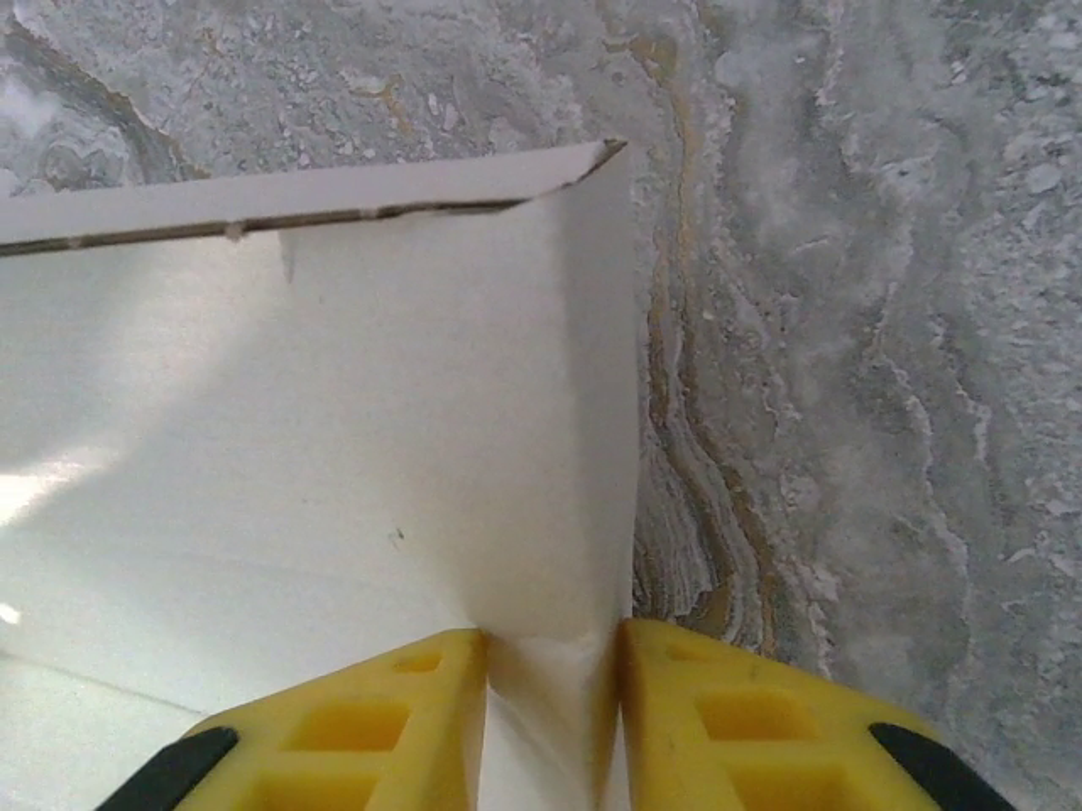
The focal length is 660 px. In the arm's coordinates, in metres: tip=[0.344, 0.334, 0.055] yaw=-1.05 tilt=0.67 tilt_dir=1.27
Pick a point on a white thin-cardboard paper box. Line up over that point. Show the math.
White thin-cardboard paper box: pixel (310, 440)
Spot straight below the gripper: (557, 651)
Gap right in the picture ≈ -0.039 m
Gap up in the picture ≈ 0.031 m
Picture right, in the arm's axes = (cos(yaw), sin(yaw)) = (cos(-1.05), sin(-1.05)) = (0.498, -0.867)
Picture up, in the arm's axes = (-sin(yaw), cos(yaw)) = (0.867, 0.498)
Move = gap right · picture right + gap up · picture up = -0.039 · (0.498, -0.867) + 0.031 · (0.867, 0.498) = (0.007, 0.049) m
Goal = tip + move = (0.344, 0.334) + (0.007, 0.049) = (0.351, 0.383) m
Distance to move = √(0.007² + 0.049²) = 0.049 m
Lined up already (within 0.02 m)? 0.049 ≥ 0.02, so no
